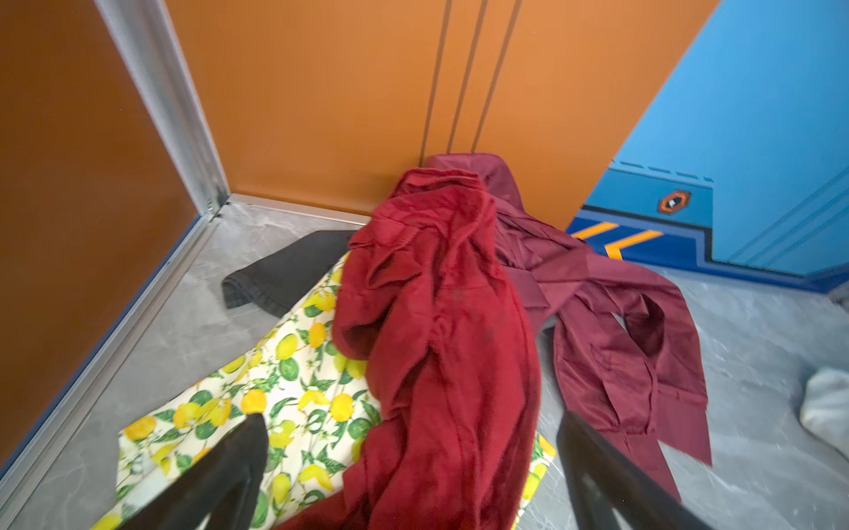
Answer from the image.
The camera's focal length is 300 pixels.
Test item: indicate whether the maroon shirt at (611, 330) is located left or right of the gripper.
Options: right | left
right
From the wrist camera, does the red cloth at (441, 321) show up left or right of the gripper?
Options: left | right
right
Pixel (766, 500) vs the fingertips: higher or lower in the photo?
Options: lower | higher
lower
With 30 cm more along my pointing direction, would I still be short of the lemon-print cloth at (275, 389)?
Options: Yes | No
No
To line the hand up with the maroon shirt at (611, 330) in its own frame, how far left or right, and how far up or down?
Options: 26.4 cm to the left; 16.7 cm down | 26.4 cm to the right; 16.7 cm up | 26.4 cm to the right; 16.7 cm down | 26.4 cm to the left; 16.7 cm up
26.4 cm to the right; 16.7 cm down
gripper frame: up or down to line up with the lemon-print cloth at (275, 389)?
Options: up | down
down
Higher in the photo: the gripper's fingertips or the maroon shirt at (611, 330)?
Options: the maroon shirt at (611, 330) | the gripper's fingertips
the maroon shirt at (611, 330)
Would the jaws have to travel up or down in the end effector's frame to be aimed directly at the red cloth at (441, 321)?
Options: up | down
down
